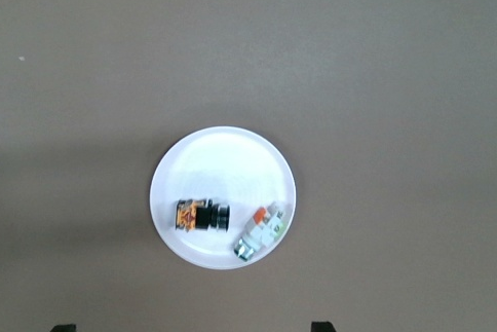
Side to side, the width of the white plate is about 0.184 m.
